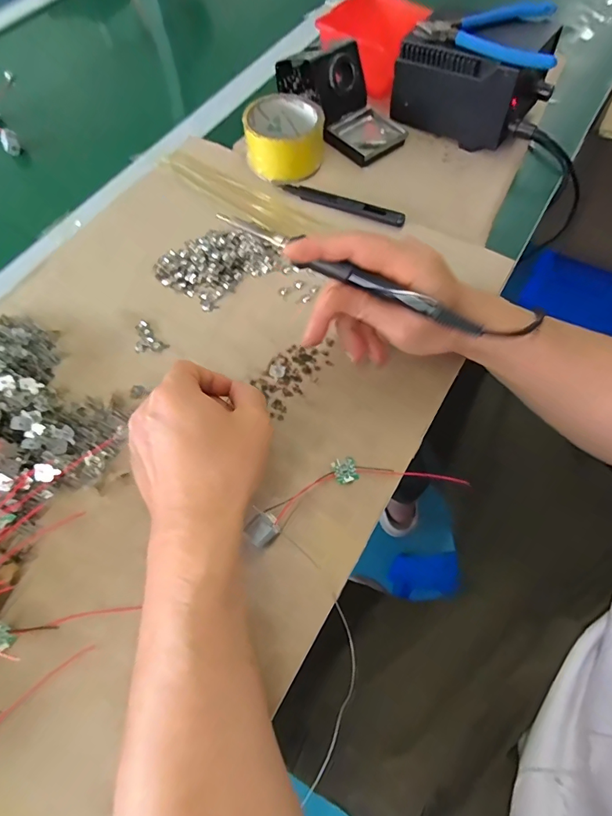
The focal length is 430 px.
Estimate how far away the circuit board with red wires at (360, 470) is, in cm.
33.0
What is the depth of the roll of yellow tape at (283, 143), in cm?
48.2
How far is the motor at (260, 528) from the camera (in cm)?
31.2
